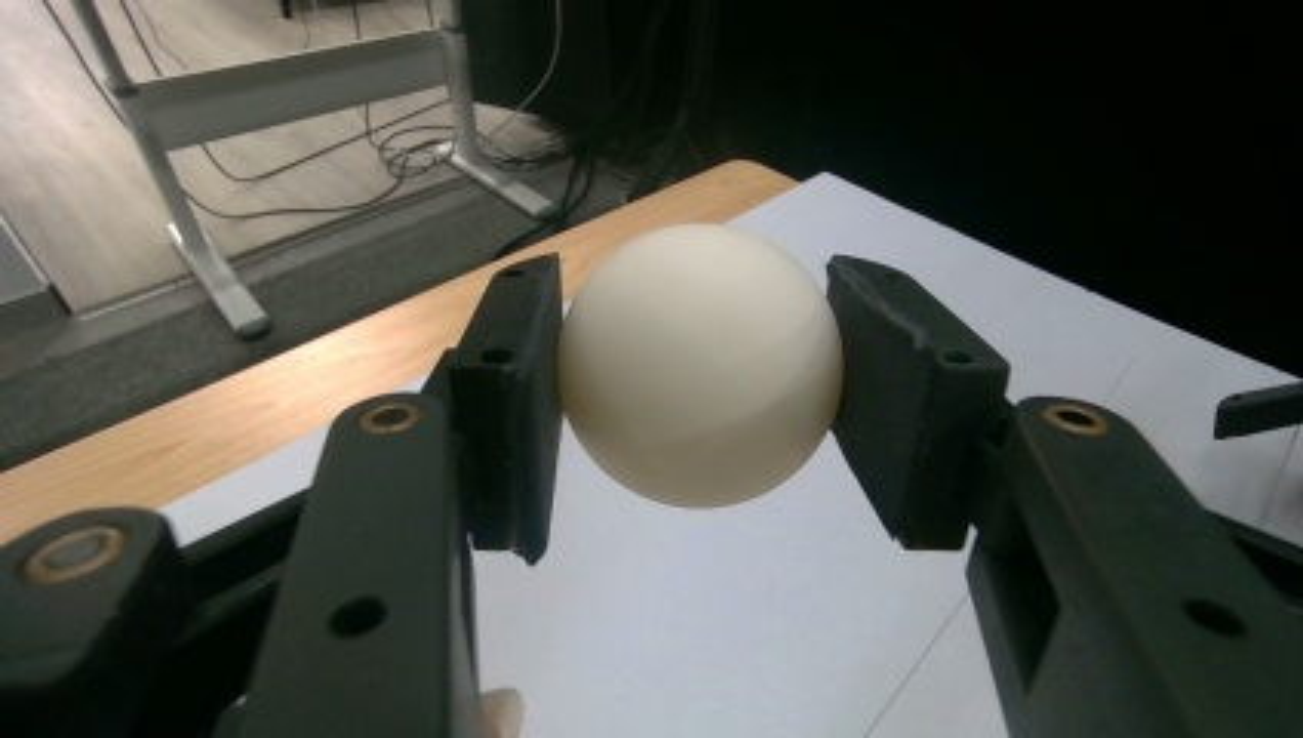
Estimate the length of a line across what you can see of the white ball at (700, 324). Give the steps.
True size ≈ 4.6 cm
Endpoints: (700, 226), (700, 505)
Apparent size = 505 − 226 = 279 px
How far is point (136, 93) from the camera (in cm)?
133.6
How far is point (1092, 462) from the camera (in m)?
0.069
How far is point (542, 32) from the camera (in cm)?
183.6
